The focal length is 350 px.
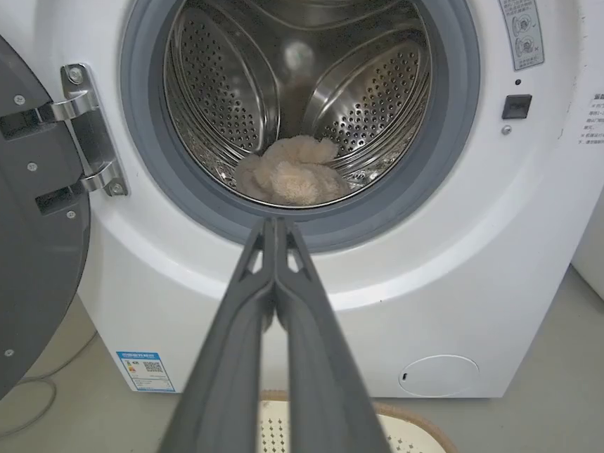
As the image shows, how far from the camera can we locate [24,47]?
0.27 meters

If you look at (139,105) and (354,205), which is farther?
(354,205)

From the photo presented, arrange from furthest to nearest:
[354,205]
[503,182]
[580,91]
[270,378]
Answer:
[270,378], [354,205], [503,182], [580,91]

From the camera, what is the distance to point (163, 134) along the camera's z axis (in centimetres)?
36.7

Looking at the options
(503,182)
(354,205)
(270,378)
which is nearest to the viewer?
(503,182)

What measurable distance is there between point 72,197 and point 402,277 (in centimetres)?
37.6

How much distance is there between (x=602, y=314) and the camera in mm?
710

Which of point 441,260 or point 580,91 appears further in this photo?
point 441,260

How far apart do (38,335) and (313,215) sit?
33.9 cm

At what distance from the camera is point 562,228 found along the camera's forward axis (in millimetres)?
370

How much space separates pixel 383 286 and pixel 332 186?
0.528 ft

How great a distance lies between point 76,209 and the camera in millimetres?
321

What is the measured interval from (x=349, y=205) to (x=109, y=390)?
0.56 metres

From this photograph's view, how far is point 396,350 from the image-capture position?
0.49 metres

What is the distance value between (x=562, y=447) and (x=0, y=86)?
2.652ft

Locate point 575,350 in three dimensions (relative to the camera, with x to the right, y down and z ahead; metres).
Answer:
(0.500, 0.228, 0.648)

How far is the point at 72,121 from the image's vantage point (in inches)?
12.78

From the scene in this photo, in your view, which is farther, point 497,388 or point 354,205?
point 497,388

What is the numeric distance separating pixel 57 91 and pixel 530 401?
0.78 metres

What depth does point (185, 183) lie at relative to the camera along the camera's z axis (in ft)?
1.25

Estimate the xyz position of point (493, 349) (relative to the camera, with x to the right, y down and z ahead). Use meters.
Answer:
(0.262, 0.168, 0.488)

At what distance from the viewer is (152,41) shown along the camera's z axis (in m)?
0.29

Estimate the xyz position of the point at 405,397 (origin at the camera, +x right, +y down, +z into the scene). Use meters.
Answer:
(0.163, 0.272, 0.565)
